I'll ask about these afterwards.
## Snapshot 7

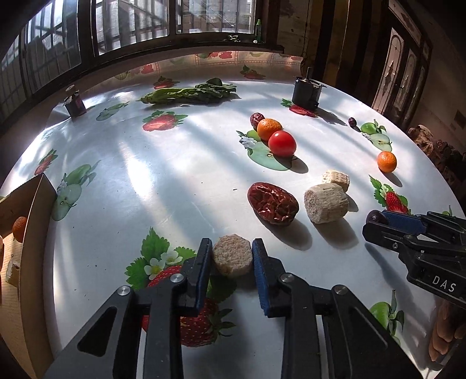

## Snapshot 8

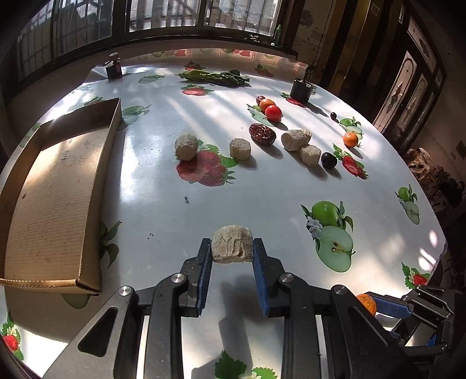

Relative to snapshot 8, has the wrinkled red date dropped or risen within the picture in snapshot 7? dropped
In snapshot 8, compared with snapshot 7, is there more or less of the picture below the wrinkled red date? more
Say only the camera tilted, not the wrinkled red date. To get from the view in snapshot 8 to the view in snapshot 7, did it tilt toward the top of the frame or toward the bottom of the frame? toward the top of the frame
